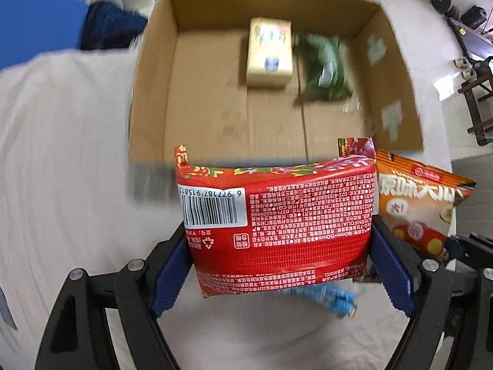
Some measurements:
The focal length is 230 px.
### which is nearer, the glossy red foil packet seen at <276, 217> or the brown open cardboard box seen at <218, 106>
Looks like the glossy red foil packet.

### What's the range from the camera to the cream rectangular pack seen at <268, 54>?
Roughly 29.7cm from the viewpoint.

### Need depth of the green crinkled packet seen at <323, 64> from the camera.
Approximately 30.8cm.

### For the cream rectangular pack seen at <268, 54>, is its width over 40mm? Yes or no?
yes

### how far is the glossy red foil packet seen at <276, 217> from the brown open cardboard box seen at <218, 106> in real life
Straight line: 25.4cm.

